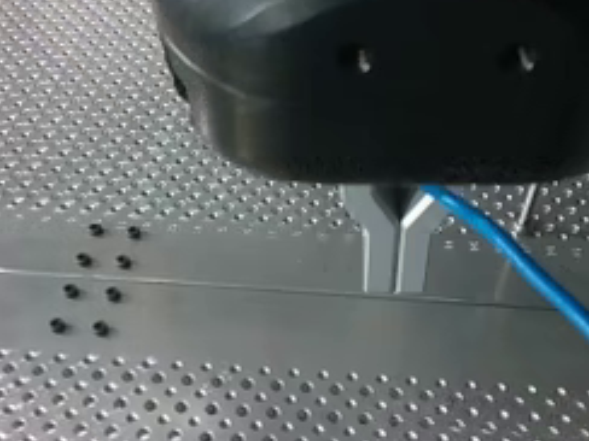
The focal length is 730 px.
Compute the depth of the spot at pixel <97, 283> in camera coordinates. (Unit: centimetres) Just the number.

55.3

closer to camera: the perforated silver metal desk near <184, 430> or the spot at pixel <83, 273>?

perforated silver metal desk near <184, 430>

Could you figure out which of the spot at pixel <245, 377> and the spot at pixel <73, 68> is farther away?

spot at pixel <73, 68>

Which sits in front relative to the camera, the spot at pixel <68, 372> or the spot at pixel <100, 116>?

spot at pixel <68, 372>

